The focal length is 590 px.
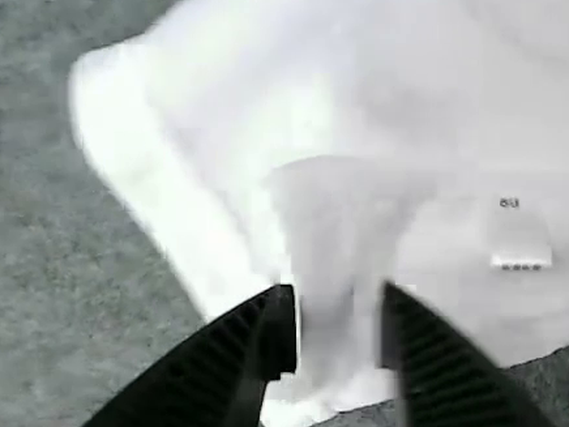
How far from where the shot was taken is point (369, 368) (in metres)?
0.161

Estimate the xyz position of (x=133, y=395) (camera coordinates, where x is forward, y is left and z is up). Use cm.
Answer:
(9.7, 2.4, -2.9)

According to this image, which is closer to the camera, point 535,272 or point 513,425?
point 513,425

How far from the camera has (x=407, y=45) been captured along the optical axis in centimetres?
15.3

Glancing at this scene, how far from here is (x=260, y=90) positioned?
0.153 metres

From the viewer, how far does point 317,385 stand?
0.537 feet

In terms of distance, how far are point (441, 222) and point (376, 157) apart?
0.026 metres

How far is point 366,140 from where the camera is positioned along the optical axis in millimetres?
155

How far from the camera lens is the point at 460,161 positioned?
15.8 cm

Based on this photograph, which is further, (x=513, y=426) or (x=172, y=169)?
(x=172, y=169)

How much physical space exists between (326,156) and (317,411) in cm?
7.5

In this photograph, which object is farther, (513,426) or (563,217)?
(563,217)

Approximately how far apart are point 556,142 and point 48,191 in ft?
0.464

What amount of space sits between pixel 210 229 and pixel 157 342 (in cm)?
4.5

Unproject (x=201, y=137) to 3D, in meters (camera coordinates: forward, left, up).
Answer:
(0.150, 0.021, 0.019)

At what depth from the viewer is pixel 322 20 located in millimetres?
152

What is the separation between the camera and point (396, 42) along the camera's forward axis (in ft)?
0.501

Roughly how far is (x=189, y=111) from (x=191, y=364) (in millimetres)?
68

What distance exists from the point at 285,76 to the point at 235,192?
0.033 m

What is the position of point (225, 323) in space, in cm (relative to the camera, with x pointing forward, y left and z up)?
(11.7, 1.2, -2.1)

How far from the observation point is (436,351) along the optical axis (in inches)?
4.17
